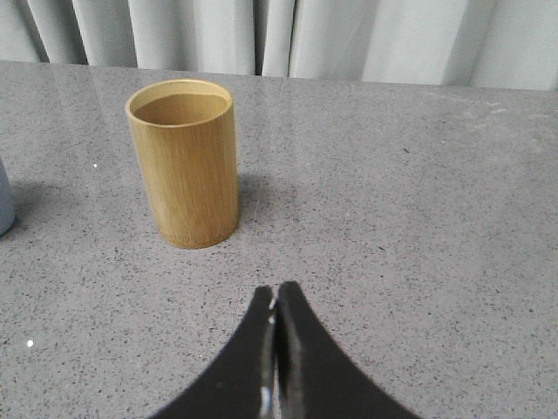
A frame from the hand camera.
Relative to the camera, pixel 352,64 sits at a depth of 68.9 centimetres.
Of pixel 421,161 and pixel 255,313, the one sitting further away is pixel 421,161.
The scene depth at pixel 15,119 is 56.0 centimetres.
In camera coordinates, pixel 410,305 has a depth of 34.7 centimetres.
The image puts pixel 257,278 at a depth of 36.6 centimetres.
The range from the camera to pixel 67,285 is 35.5 centimetres.
